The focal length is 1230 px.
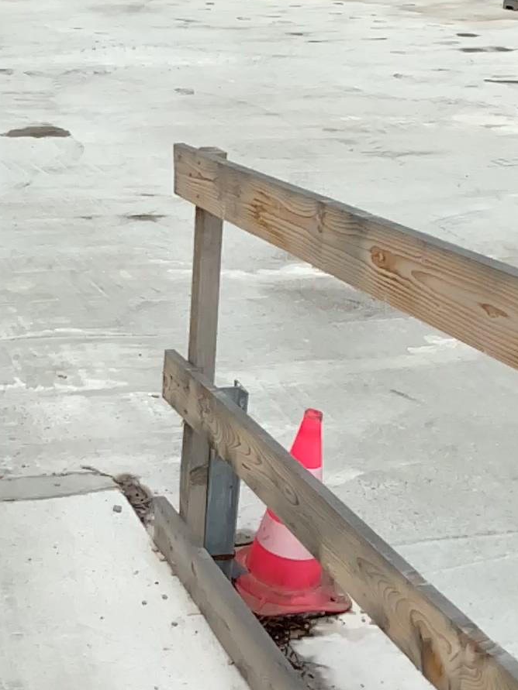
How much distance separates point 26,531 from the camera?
3.28 m

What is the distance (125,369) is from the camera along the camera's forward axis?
443cm

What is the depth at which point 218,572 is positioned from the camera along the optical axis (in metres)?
3.16

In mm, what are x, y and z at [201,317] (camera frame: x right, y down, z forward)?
(-143, -70, 3055)

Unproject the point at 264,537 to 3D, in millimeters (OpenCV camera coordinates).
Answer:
(13, 491, 3269)

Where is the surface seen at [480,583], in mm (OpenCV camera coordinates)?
(573, 617, 3385)

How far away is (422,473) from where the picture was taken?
12.7 ft

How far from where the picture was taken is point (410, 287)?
1.87 m

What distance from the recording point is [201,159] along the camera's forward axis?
2.80m

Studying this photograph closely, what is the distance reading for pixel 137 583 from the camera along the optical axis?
3050 millimetres

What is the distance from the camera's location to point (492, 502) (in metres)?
3.72

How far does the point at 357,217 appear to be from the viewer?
2041 millimetres
